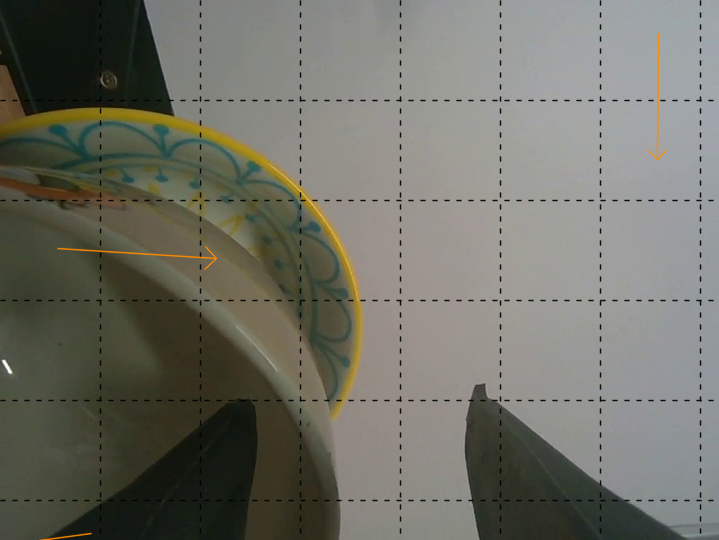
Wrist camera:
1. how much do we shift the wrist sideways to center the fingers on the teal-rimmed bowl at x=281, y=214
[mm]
23 millimetres to the left, roughly.
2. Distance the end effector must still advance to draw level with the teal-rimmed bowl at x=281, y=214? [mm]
53 millimetres or so.
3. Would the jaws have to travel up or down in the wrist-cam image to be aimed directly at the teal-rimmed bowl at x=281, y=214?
Up, in the image.
